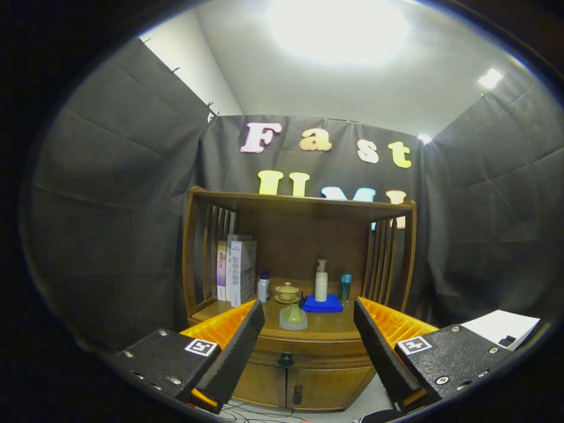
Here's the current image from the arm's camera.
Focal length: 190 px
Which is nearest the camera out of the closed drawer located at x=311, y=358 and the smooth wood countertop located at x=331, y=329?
That's the closed drawer.
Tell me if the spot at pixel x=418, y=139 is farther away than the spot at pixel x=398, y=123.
nope
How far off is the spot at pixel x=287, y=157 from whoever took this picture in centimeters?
126.2 centimetres from the camera.
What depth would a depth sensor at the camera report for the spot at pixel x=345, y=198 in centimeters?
I'd say 112.6 centimetres.
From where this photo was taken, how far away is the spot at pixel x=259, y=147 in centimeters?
Somewhere near 131.6 centimetres.
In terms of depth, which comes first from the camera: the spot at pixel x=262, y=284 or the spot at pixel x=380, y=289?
The spot at pixel x=380, y=289, it seems.
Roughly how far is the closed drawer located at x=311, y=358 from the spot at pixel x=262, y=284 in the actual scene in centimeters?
I get 31.4 centimetres.
